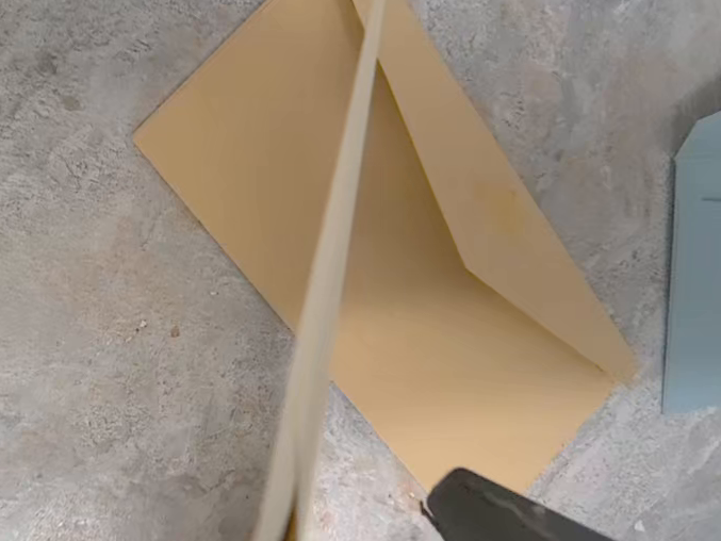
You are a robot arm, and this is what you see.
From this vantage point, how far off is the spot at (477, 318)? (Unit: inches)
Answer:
12.0 in
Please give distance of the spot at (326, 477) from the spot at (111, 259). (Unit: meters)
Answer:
0.117 m
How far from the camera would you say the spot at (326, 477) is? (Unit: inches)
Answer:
11.0 in
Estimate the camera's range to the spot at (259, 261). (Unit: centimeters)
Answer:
25.6 cm
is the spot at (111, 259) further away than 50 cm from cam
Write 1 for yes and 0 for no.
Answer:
0
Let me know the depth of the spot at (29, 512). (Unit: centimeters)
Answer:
22.4 cm
